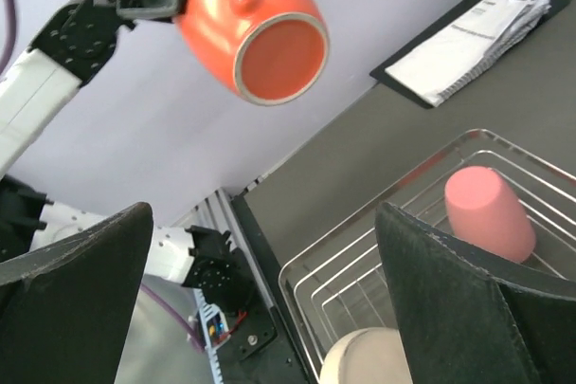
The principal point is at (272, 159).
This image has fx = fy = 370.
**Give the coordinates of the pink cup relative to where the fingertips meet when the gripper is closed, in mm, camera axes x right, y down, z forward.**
[209, 32, 205]

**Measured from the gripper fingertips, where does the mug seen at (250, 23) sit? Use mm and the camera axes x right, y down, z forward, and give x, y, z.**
[-7, -86, 30]

